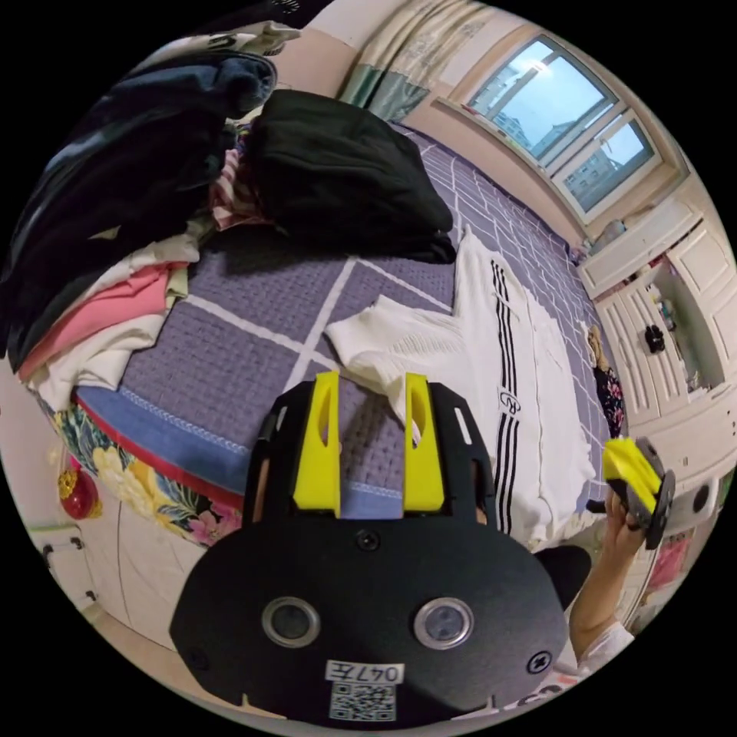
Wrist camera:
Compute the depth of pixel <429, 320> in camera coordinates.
0.247 m.
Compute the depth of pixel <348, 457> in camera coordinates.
0.175 m.
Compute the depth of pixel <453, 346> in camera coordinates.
0.255 m.
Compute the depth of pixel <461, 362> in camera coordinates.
0.256 m.
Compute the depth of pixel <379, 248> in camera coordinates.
0.271 m.
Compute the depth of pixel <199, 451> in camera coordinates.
0.128 m.
